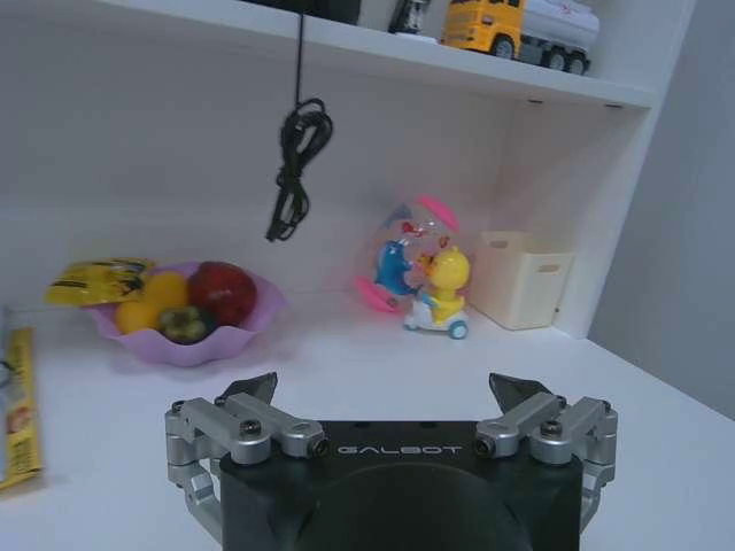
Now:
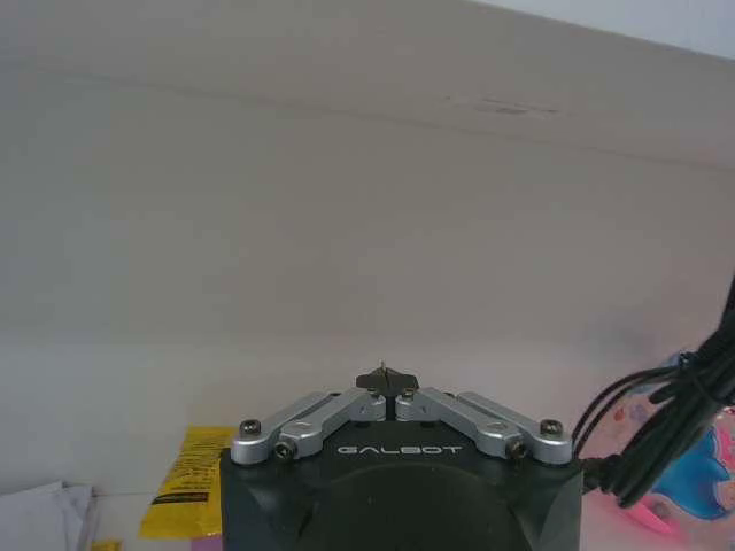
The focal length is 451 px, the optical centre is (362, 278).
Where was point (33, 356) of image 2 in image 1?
out of view
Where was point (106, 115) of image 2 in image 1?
out of view
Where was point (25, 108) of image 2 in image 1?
out of view
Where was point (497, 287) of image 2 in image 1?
hidden
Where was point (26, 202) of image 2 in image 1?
out of view
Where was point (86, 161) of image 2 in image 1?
out of view
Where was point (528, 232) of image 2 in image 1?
hidden
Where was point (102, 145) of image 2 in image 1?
out of view
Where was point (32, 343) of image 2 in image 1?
out of view
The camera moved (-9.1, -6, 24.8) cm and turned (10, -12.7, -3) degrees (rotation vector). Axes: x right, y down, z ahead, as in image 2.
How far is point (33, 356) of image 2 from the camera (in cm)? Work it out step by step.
In image 1: out of view, so can't triangulate
Estimated depth ≈ 36.2 cm
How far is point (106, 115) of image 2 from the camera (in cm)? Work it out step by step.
In image 1: out of view, so can't triangulate
Estimated depth ≈ 34.2 cm
